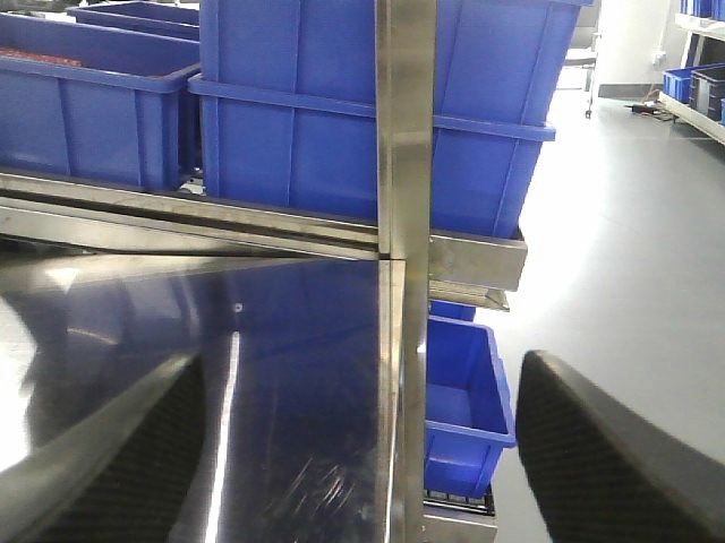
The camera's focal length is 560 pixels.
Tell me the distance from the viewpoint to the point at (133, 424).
8.7 centimeters

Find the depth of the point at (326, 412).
47.8 centimeters

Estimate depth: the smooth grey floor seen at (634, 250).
270.5 centimeters

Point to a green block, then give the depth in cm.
no green block in view

